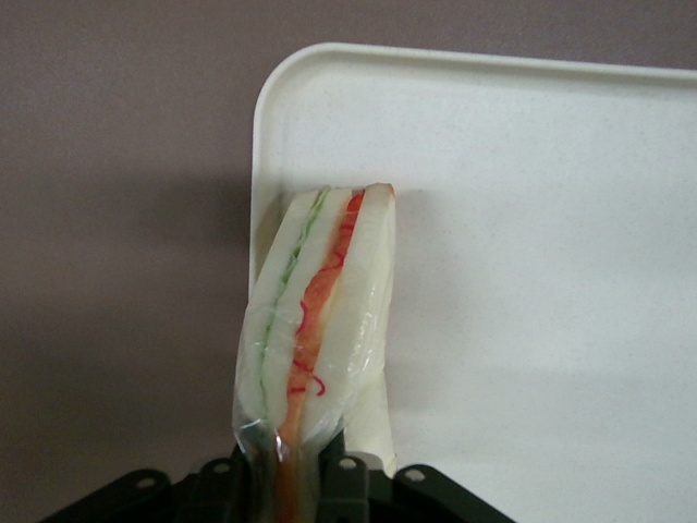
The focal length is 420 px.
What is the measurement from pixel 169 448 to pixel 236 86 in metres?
0.204

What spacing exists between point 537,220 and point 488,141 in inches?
1.70

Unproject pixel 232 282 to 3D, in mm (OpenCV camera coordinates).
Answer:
(-61, 8, 217)

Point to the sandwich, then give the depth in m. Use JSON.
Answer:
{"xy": [315, 316], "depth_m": 0.137}

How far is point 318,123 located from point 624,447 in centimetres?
22.4

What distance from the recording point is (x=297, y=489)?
113 mm

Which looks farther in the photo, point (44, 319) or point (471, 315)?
point (44, 319)

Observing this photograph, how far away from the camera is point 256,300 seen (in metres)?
0.147

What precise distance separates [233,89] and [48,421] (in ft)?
0.727

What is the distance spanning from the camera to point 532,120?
18.4 cm

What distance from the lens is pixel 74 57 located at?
197 millimetres

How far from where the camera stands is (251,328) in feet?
0.454

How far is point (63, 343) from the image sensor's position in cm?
23.6

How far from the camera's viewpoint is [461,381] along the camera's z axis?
217 millimetres

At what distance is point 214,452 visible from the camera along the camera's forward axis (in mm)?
244

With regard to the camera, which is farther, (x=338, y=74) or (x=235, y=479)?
(x=338, y=74)

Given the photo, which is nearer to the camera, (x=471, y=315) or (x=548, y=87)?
(x=548, y=87)

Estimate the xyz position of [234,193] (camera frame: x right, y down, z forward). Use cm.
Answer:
(-5.7, -3.6, 20.6)
